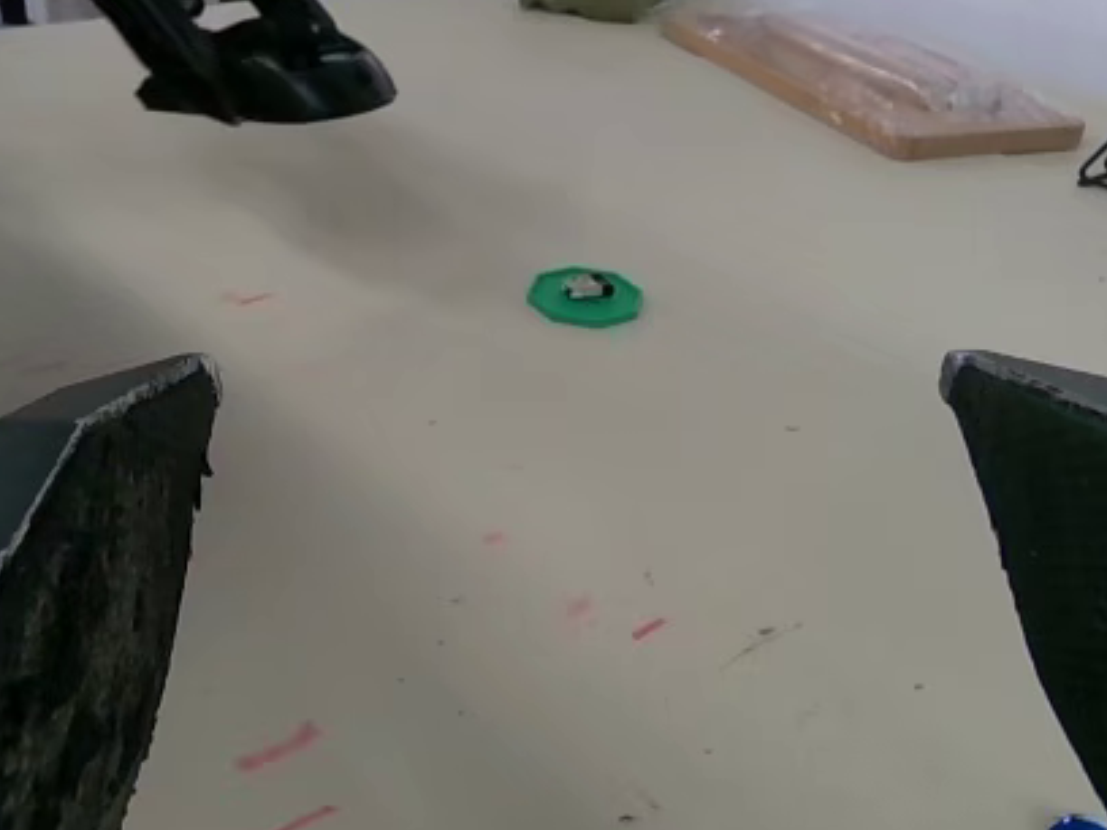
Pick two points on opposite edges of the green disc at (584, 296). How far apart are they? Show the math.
True span ~ 4.6 cm
Opposite edges: (531, 289), (641, 305)
Span in the image = sqrt((641 - 531)**2 + (305 - 289)**2) = 111 px
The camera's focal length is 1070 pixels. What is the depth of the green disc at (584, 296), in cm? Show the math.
Distance = focal length * true span / span in the image = 1070 * 4.6 / 111 = 44.3 cm
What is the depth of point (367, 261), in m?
0.461
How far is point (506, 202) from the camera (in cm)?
52.8
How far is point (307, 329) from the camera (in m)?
0.408
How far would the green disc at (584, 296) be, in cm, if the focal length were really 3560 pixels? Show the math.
Distance = focal length * true span / span in the image = 3560 * 4.6 / 111 = 147.5 cm
